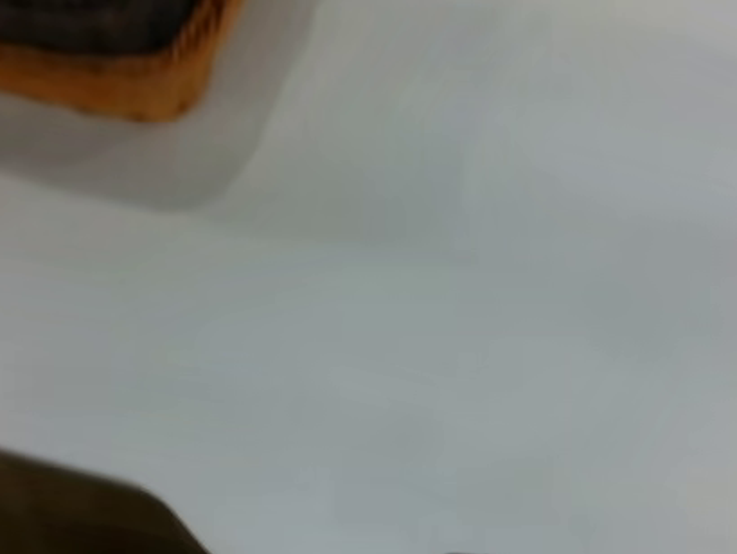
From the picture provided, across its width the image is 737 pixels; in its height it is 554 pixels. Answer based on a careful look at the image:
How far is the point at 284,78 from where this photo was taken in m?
0.52

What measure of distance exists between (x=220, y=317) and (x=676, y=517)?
209 millimetres

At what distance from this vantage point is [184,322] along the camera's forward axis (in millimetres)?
476

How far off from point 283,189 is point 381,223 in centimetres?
4.8

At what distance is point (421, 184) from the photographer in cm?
49.9

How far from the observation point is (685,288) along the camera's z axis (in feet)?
1.58

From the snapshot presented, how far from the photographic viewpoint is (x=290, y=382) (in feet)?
1.53

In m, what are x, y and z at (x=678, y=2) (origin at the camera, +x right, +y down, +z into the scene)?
(0.145, -0.128, 0.531)

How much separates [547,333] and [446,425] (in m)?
0.06

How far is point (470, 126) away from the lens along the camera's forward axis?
50.7 centimetres

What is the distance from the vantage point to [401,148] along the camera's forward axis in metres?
0.50

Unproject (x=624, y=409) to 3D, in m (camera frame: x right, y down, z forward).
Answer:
(0.107, 0.056, 0.462)

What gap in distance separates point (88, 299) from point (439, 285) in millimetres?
155

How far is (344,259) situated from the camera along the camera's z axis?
1.595ft

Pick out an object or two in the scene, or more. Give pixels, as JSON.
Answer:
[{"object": "baskets", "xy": [128, 72]}]
